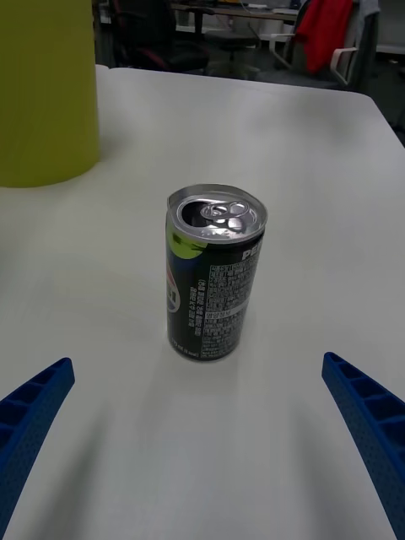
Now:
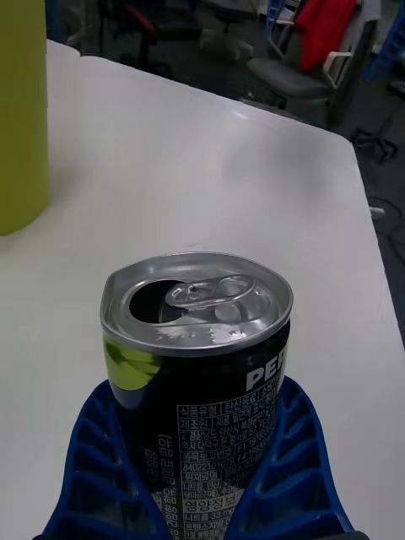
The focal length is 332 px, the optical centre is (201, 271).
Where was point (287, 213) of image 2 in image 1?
[317, 148]
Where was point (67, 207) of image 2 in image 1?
[119, 160]
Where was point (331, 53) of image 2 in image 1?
[336, 50]
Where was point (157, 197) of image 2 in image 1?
[195, 148]
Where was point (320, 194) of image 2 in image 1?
[347, 134]
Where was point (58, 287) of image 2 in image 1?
[121, 209]
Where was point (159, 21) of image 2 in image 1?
[169, 56]
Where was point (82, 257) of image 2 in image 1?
[138, 190]
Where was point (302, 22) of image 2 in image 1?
[303, 31]
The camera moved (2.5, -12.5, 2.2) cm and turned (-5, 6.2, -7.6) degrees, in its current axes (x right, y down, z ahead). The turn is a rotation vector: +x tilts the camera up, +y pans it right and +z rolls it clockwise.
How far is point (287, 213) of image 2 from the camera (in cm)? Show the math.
Match in image 1: (317, 148)
Lens distortion: small
Corrected for the turn = (317, 148) rotated by (5, -6.2, 7.6) degrees = (298, 133)
Parallax in y = 133 − 213 = -80 px
Pixels from centre = 133 − 271 = -138 px
Depth = (focal length × move down − pixels from centre × move ahead) ÷ parallax = (332 × (-12.5) − (-138) × 2.2) ÷ (-80) = (-4150 − (-303.6)) ÷ (-80) = -3846.4 ÷ (-80) = 48.1 cm
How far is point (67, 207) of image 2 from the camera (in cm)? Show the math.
Match in image 1: (119, 160)
Lens distortion: small
Corrected for the turn = (119, 160) rotated by (5, -6.2, 7.6) degrees = (95, 109)
Parallax in y = 109 − 207 = -98 px
Pixels from centre = 109 − 271 = -162 px
Depth = (focal length × move down − pixels from centre × move ahead) ÷ parallax = (332 × (-12.5) − (-162) × 2.2) ÷ (-98) = (-4150 − (-356.4)) ÷ (-98) = -3793.6 ÷ (-98) = 38.7 cm
